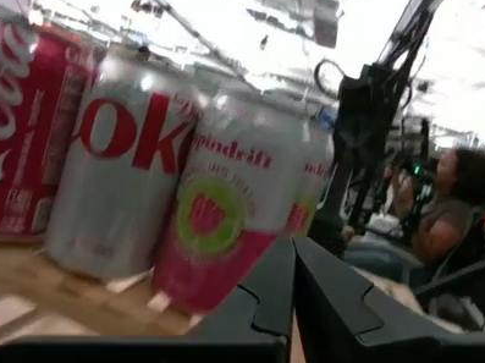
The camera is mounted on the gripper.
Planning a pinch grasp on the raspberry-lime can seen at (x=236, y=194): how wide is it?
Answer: 0.061 m.
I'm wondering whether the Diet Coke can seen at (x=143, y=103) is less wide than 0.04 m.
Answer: No.
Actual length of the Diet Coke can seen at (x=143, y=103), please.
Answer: 0.118 m.
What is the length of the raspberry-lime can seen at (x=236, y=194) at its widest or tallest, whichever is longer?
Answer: 0.119 m.
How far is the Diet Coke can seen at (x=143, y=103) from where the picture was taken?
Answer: 0.199 m.
